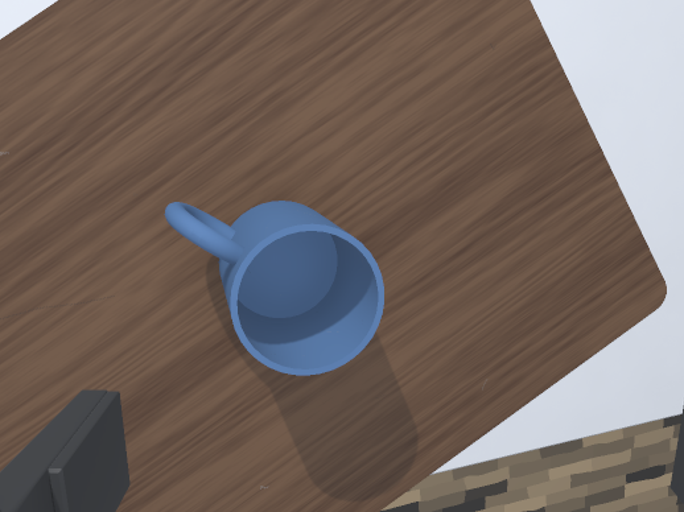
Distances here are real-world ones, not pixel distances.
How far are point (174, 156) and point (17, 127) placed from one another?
0.077 metres

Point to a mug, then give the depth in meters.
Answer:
(291,283), 0.376 meters

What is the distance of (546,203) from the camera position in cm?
40.8

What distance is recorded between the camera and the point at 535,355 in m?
0.428

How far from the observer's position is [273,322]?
0.368 m

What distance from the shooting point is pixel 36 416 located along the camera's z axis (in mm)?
361

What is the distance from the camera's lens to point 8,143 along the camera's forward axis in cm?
33.2

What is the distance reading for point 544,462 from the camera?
1.332 meters

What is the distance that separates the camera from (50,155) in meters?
0.337

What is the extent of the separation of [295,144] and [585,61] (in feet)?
0.585

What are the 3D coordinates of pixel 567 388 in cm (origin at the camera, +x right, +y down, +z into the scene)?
(14.9, 8.8, 43.9)

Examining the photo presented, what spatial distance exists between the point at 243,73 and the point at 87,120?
0.272ft

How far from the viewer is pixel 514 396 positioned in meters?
0.430

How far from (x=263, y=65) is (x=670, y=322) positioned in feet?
1.027

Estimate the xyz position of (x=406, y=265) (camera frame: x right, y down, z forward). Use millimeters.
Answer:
(38, 6, 394)
